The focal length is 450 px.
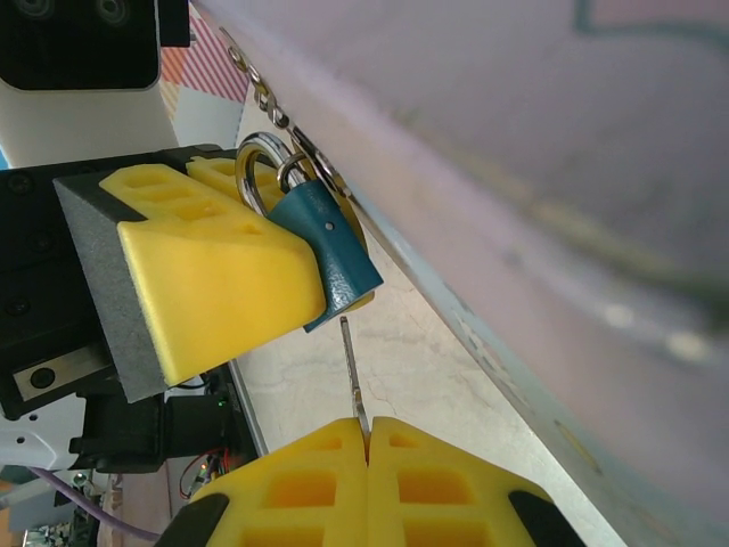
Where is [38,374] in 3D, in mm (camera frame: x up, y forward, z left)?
(-28, 127, 92)

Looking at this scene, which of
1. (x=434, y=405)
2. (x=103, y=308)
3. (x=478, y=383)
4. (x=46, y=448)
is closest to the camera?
(x=103, y=308)

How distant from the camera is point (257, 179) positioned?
0.369ft

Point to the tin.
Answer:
(547, 171)

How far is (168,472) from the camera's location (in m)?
0.66

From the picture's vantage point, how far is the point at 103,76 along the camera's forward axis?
123 millimetres

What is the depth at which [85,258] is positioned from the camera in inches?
4.06

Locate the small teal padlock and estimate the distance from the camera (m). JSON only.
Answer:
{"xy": [330, 256], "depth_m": 0.085}

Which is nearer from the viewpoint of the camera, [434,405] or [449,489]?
[449,489]

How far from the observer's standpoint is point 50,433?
37.0 cm

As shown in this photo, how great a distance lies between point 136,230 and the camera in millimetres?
82

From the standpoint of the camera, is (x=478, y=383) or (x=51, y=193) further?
(x=478, y=383)

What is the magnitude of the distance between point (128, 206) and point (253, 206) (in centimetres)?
2.5

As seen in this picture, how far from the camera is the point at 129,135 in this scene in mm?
134

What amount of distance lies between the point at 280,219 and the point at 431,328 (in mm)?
149

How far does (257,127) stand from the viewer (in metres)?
0.53

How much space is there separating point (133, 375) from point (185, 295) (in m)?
0.04

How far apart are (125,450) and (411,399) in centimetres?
30.5

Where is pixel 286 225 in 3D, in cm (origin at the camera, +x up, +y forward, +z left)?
(1.0, 9.0, 1.5)

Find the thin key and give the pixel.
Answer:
(351, 370)
